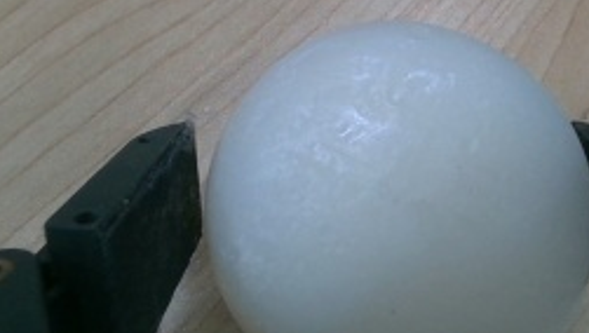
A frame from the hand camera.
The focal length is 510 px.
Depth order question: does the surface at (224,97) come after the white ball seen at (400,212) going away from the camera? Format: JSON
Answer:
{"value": true}
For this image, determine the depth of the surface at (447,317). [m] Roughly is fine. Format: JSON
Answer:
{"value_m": 0.07}
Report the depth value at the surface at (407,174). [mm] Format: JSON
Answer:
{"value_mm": 70}
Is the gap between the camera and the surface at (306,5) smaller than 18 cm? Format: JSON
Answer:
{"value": true}
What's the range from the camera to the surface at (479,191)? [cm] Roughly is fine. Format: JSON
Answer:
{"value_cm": 7}
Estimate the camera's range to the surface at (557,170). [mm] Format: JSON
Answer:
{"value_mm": 74}
